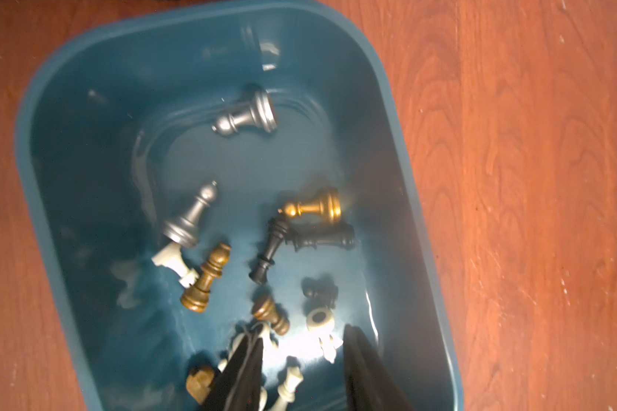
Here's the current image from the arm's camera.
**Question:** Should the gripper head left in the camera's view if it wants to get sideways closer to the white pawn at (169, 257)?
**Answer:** yes

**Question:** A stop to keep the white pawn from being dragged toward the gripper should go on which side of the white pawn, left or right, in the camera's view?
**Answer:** right

